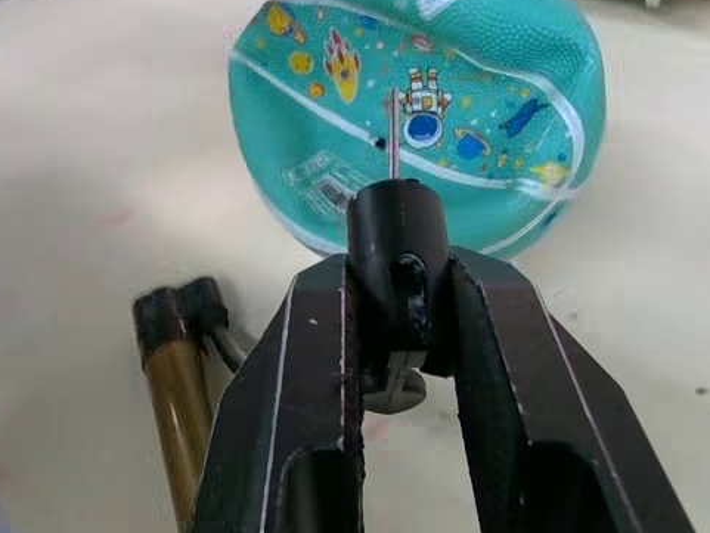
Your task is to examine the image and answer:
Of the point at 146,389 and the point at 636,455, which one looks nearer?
the point at 636,455

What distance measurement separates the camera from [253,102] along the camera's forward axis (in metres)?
0.291

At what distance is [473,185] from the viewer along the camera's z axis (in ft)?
0.784

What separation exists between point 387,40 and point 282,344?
9.01 inches

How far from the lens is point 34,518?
0.817 ft

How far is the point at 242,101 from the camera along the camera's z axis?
0.957 ft

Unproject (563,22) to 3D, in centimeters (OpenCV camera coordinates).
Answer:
(8.1, -9.5, 22.1)

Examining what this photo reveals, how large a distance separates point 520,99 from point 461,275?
175 millimetres

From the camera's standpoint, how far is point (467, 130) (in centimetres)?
25.9

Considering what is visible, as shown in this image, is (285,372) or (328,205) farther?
(328,205)

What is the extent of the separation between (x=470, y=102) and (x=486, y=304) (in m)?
0.204

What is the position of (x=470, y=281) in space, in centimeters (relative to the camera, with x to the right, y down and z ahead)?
(1.7, 0.2, 8.5)

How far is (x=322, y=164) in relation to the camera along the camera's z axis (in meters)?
0.279

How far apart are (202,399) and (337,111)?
0.151 meters

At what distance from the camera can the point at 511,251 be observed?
0.247m

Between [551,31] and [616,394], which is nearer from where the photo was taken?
[616,394]

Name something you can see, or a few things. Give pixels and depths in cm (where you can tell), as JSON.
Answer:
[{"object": "ball", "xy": [422, 90], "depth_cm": 27.2}, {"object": "needle", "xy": [391, 139]}]

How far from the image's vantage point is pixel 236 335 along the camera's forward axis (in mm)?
300
